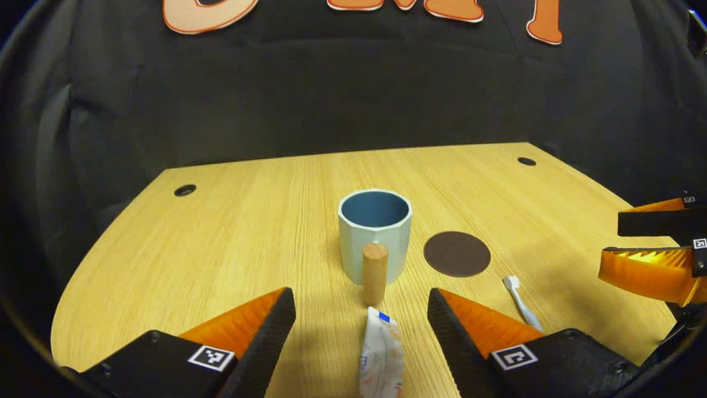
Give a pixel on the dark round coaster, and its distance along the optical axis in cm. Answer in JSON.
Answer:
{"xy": [456, 253], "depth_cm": 29.7}

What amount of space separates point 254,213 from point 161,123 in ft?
1.571

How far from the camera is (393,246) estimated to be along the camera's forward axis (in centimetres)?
23.5

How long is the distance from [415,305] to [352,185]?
294 millimetres

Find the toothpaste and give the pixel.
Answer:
(379, 383)

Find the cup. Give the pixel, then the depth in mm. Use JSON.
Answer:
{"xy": [374, 232], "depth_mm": 220}

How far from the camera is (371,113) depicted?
620 mm

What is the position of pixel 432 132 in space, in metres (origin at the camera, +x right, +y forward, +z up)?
(0.214, 0.665, 0.202)

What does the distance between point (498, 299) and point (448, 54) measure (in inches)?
23.98

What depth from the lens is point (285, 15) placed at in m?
0.442

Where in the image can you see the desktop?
(224, 241)

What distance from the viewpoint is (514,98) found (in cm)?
60.5

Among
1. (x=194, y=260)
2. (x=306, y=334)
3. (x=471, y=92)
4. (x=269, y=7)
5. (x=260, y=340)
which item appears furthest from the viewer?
(x=471, y=92)

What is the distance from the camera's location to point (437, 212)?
15.15 inches

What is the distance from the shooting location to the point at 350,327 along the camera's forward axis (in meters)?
0.222

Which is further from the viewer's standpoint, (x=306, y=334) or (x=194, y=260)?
(x=194, y=260)

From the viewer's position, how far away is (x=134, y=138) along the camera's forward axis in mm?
566

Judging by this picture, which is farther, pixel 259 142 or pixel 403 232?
pixel 259 142

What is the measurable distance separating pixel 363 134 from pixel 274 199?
32.9 centimetres

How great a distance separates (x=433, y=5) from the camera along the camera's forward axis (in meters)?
0.436

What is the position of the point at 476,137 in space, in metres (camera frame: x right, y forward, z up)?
(0.360, 0.686, 0.196)
